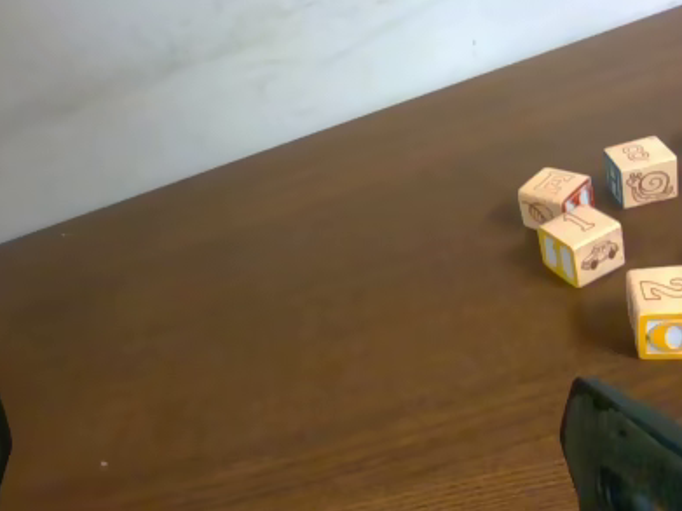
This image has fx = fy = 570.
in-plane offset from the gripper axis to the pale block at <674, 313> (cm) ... right 16.6, down 7.3
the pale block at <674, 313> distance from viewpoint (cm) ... 24.1
